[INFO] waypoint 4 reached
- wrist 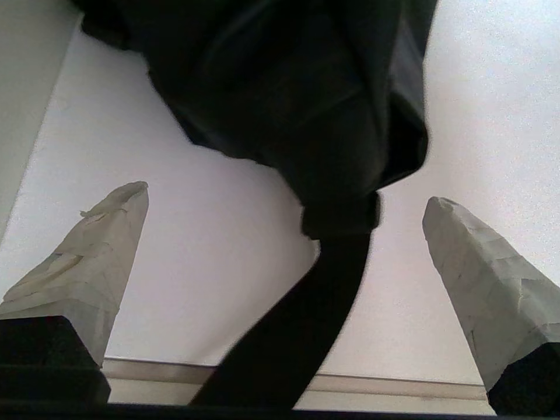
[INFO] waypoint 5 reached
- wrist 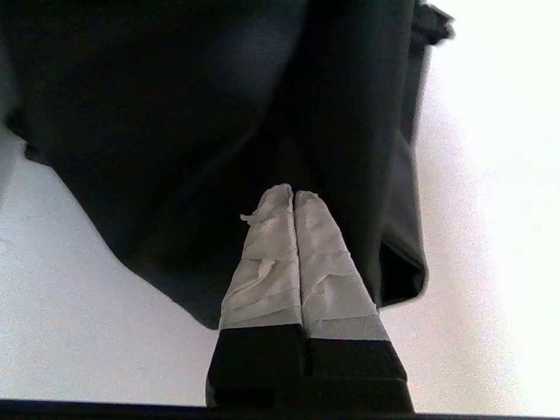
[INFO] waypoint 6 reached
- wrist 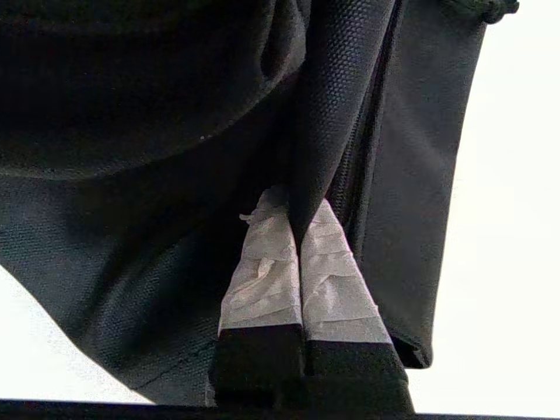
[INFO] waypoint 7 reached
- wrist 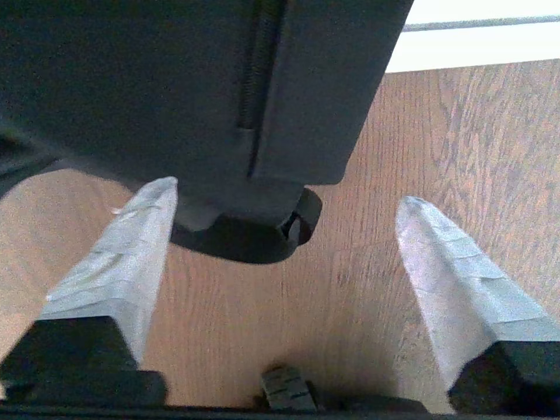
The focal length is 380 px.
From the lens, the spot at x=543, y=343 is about 3 inches away.
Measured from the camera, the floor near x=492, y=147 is 19 inches away.
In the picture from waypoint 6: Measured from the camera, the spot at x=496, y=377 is 10 inches away.
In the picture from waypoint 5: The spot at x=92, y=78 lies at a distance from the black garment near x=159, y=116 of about 1 inch.
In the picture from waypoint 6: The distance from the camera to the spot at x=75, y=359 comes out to 7 inches.
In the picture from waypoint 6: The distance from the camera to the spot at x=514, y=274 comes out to 11 inches.
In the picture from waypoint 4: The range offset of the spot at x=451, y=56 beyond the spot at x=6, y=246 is 8 inches.
